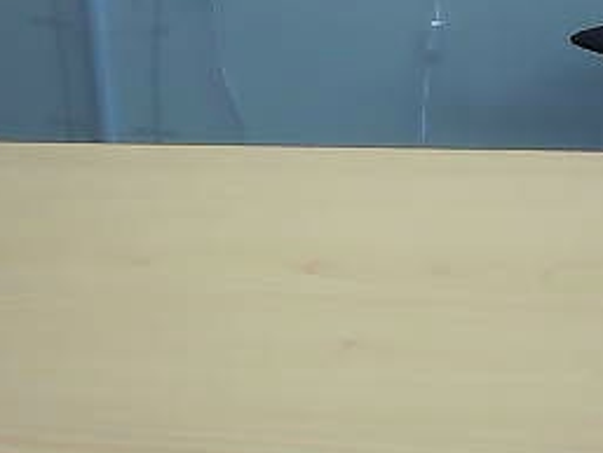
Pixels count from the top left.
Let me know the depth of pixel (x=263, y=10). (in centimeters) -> It's 196.6 cm away.
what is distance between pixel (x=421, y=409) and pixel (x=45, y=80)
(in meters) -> Looks like 1.733 m.
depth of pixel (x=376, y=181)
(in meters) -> Looks like 0.716 m.
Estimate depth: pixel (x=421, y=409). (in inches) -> It's roughly 18.3 in from the lens.
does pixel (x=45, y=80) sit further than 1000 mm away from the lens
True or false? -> true
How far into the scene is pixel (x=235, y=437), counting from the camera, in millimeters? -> 453 mm from the camera.
